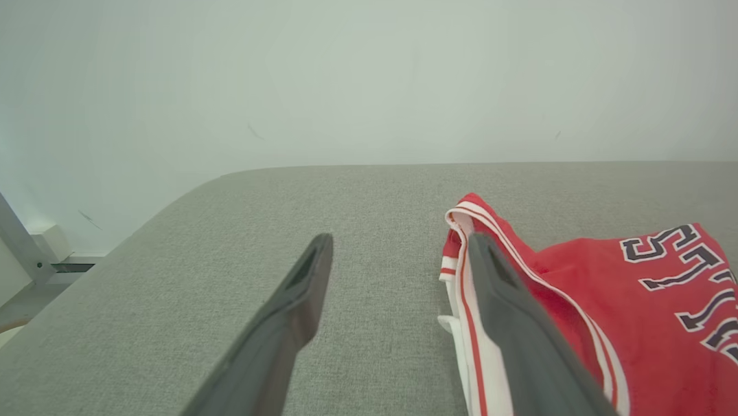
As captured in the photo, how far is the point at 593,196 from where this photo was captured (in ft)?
1.126

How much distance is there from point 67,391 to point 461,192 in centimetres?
37.4

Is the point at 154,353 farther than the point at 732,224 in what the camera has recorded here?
No

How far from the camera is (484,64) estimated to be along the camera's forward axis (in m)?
0.579

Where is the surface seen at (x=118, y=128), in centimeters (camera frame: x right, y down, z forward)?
(-50.1, -15.8, 70.4)

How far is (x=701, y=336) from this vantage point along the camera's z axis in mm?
162

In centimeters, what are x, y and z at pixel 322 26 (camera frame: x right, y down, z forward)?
(-7.6, -30.6, 58.7)

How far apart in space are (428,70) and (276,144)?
323mm

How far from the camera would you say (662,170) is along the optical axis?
1.308 ft

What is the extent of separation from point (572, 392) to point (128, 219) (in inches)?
37.44

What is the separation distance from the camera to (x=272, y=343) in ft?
0.225

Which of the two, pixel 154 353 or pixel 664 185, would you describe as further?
pixel 664 185

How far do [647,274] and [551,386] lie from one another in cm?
22.3

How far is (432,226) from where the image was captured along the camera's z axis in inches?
12.50

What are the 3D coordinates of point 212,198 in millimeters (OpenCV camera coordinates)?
(-203, -12, 451)

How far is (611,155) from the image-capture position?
2.010ft

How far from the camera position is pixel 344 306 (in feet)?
0.796

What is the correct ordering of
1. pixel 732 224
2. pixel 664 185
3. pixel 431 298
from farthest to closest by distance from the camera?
pixel 664 185 → pixel 732 224 → pixel 431 298

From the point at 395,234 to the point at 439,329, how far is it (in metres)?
0.115

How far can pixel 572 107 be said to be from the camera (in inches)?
23.17

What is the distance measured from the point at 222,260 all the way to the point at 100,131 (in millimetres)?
607

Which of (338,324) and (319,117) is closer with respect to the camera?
(338,324)

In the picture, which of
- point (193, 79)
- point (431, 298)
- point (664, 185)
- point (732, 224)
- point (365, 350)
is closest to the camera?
point (365, 350)
